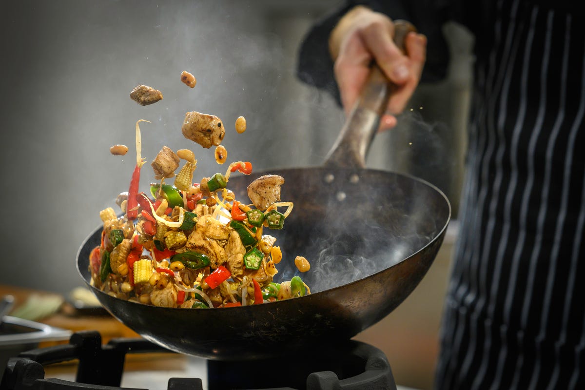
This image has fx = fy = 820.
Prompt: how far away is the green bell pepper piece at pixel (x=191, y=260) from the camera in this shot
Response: Roughly 66.2 centimeters

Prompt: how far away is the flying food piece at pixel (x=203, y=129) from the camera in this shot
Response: Roughly 65.6 centimeters

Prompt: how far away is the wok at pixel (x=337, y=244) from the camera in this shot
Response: Roughly 77.9 centimeters

